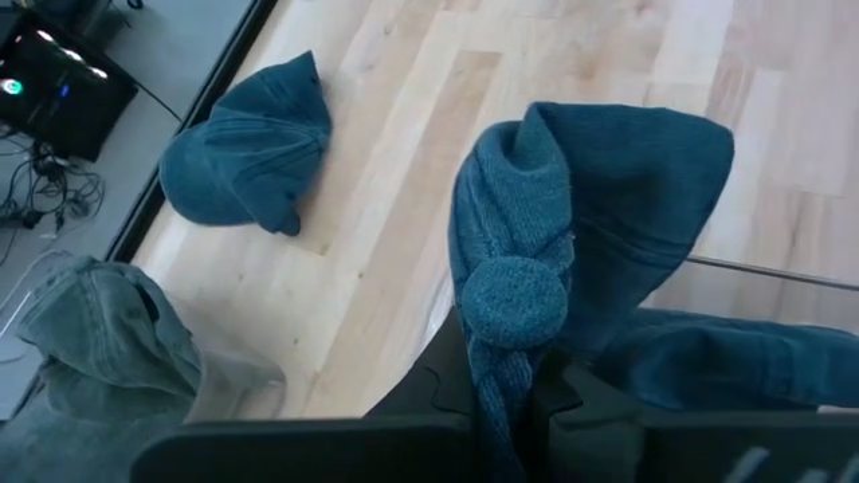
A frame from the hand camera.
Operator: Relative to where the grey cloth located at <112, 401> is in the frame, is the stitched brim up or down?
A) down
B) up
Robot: B)
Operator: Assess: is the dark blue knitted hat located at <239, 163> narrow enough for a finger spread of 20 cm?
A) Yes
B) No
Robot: A)
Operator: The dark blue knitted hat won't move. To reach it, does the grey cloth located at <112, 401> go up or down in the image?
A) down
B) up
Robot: B)
